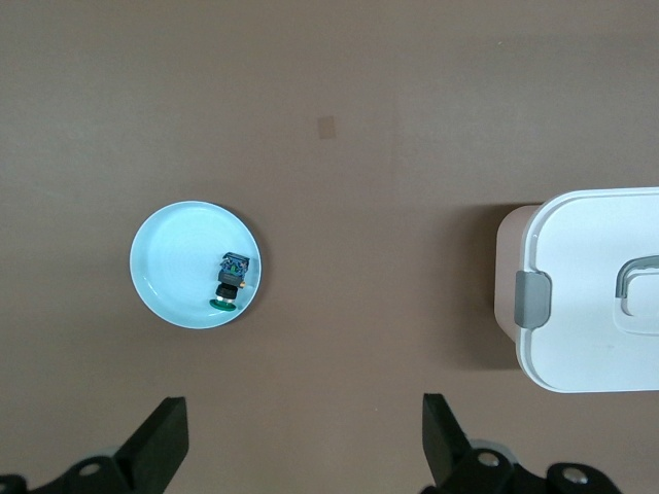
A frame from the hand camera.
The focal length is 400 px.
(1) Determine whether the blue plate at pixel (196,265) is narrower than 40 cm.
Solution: Yes
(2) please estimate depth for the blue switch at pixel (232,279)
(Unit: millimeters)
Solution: Roughly 554 mm from the viewpoint.
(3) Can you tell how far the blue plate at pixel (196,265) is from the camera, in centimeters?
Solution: That's 57.9 cm.
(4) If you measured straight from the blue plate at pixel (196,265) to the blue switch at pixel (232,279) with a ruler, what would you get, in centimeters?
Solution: Close to 6.7 cm.
